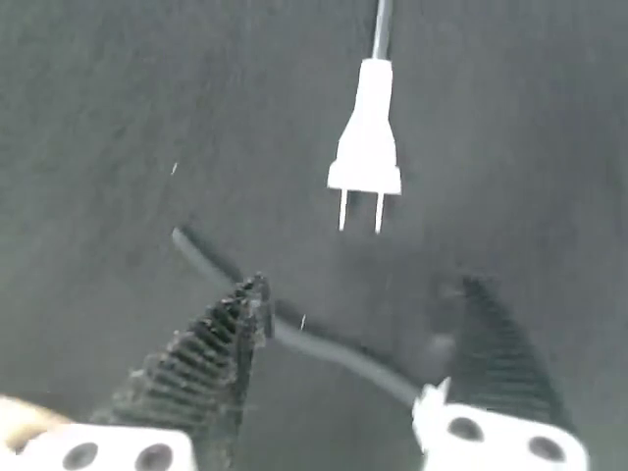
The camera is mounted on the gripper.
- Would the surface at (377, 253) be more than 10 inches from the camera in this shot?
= Nope
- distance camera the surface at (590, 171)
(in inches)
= 6.8
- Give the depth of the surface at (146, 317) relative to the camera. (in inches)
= 6.9
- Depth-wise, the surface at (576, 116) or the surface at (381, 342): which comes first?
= surface at (576, 116)
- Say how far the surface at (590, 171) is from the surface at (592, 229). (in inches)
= 1.0
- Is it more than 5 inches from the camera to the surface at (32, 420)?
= Yep
